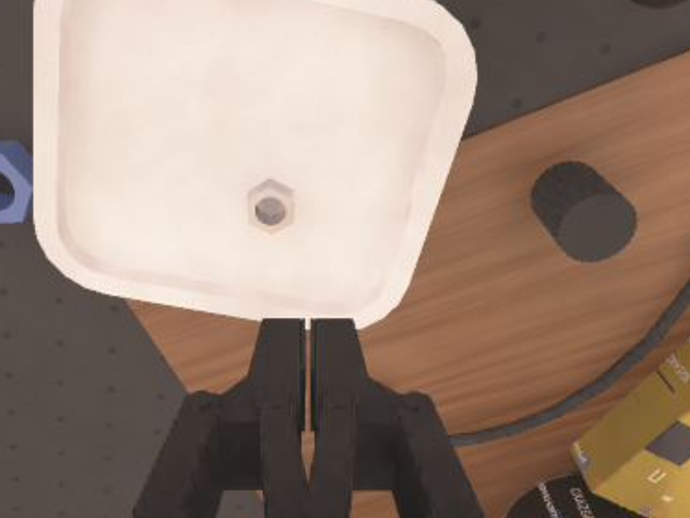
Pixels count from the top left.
Estimate the left/right move needed to align the gripper with the cap. (Unit: millimetres)
Answer:
Something like 88 mm right.
Estimate the left/right move needed to align the gripper with the tray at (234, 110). (Unit: millimetres)
Answer:
Something like 25 mm left.
Estimate the left/right move needed to align the gripper with the nut at (271, 221). (Unit: millimetres)
Answer:
Something like 13 mm left.
Estimate the left/right move needed to align the gripper with the spot at pixel (215, 280). (Unit: millimetres)
Answer:
Something like 36 mm left.
Estimate the left/right move needed to align the gripper with the spot at pixel (605, 298). (Unit: millimetres)
Answer:
Something like 120 mm right.
